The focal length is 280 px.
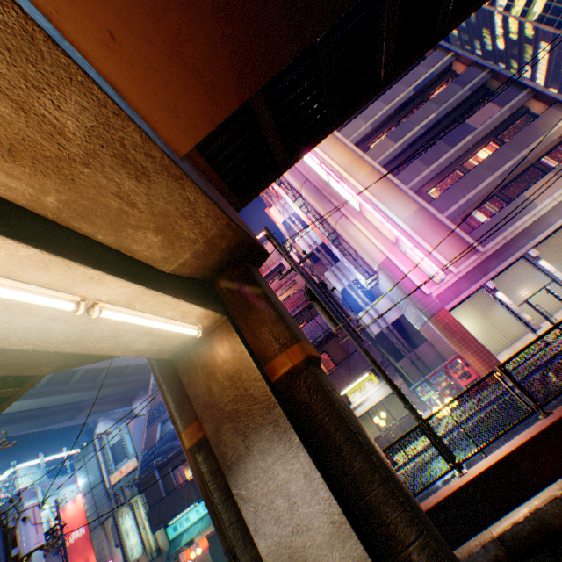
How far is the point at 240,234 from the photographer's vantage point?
5.51 metres

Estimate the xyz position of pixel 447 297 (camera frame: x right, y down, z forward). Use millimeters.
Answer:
(9919, 968, 16750)

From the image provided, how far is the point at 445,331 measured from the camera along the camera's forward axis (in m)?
16.4

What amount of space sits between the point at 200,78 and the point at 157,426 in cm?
2404

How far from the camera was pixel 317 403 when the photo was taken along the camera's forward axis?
5.22 m

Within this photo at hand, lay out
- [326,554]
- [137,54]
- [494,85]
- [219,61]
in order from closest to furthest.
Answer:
[137,54] → [219,61] → [326,554] → [494,85]

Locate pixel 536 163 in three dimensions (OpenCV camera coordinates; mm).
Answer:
(16824, -7705, 18469)

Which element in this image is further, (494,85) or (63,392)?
(63,392)

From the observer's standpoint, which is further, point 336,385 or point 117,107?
point 336,385

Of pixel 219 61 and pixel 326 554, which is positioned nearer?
pixel 219 61

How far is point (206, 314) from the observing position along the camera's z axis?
17.8 feet

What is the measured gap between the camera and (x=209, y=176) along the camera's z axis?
6.57 m

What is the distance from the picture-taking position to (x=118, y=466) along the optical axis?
2277cm

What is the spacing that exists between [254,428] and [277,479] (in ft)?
2.83

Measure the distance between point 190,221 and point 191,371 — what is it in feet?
10.5

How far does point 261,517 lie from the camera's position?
4.62 metres

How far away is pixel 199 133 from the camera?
4.24 metres

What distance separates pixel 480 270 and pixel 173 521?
24.4m

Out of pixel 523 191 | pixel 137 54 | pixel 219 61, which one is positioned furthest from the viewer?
pixel 523 191

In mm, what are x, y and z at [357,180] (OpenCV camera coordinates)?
(5725, -7492, 20938)

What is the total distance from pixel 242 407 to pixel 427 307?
49.7ft

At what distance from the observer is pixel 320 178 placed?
22.1 m

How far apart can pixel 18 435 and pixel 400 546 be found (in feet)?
191
